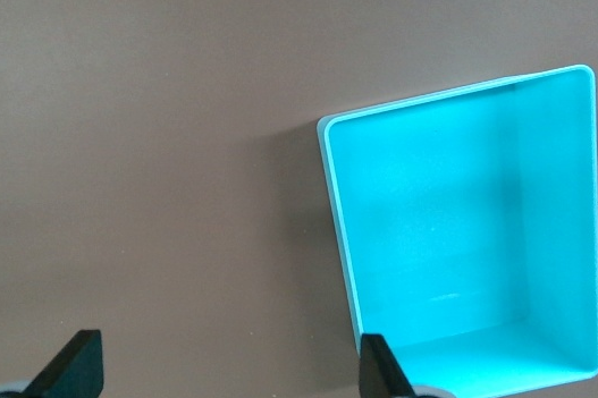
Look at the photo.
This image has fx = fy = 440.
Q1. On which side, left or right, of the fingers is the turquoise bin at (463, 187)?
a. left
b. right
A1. b. right

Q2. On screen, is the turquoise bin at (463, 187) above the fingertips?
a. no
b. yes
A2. b. yes

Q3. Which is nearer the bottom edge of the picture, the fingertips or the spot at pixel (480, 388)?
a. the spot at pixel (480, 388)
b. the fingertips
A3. a. the spot at pixel (480, 388)

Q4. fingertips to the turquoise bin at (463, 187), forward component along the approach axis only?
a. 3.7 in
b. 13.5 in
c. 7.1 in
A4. b. 13.5 in

